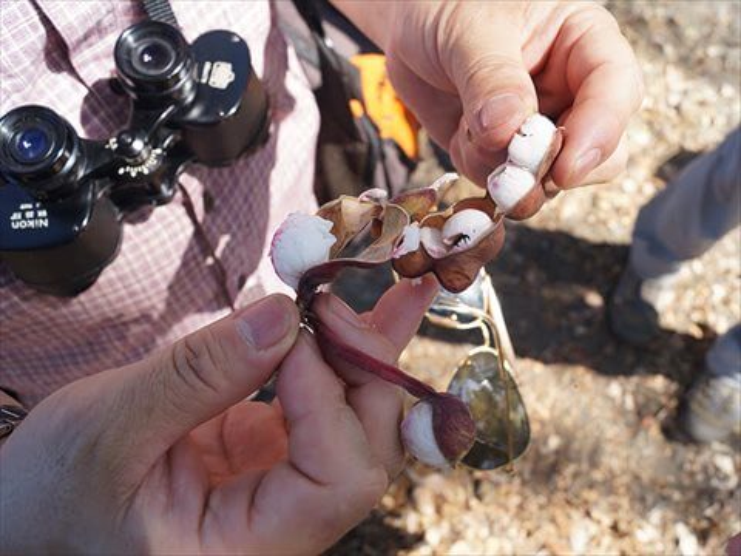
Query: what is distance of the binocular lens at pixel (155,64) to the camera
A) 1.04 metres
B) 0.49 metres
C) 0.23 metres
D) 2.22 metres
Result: B) 0.49 metres
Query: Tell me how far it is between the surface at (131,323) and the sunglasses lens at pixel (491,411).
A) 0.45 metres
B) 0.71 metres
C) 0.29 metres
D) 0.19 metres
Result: D) 0.19 metres
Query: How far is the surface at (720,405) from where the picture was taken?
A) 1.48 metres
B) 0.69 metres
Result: B) 0.69 metres
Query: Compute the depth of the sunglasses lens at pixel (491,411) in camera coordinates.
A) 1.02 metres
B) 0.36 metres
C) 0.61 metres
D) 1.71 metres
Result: C) 0.61 metres
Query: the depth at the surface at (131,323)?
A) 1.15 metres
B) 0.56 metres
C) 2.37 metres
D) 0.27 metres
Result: B) 0.56 metres
